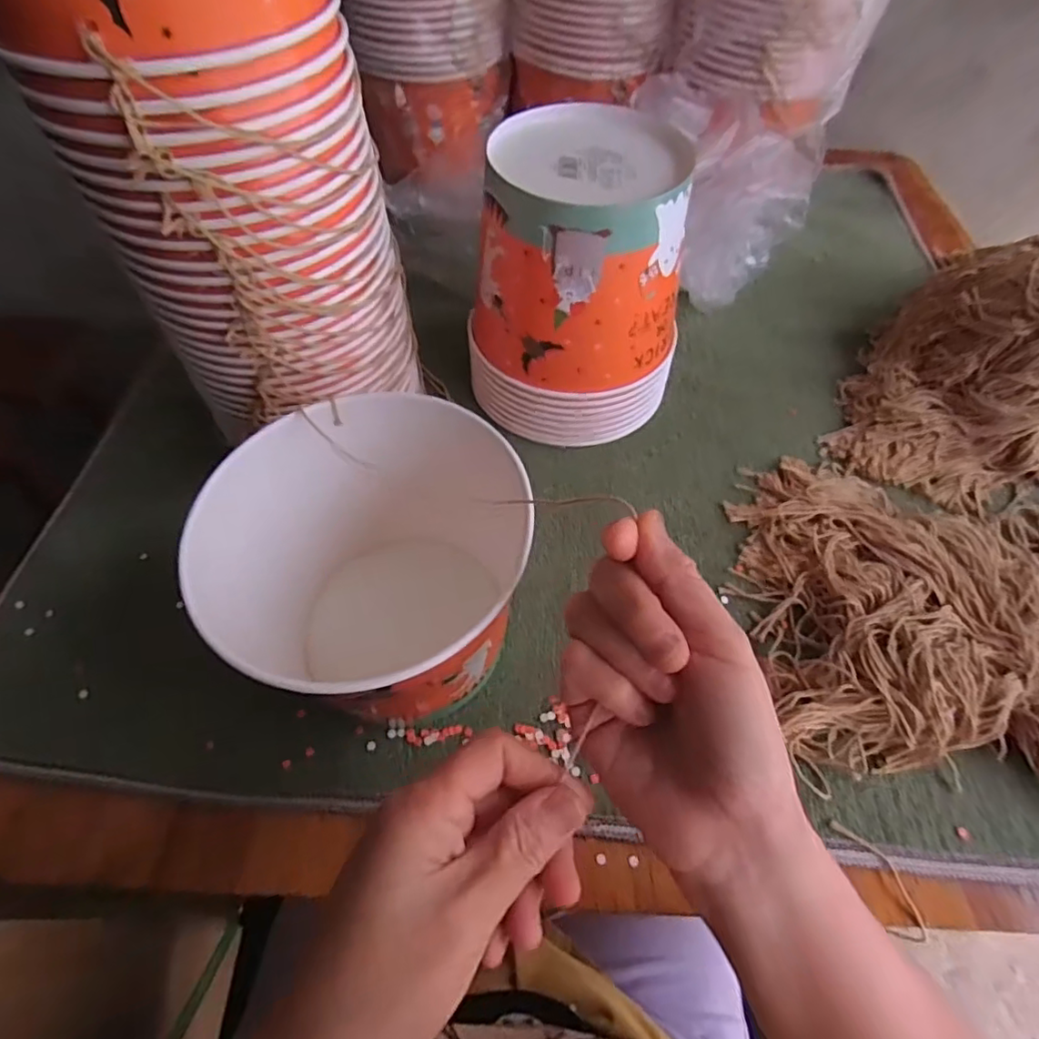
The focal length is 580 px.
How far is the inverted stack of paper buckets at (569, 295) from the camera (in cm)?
44.2
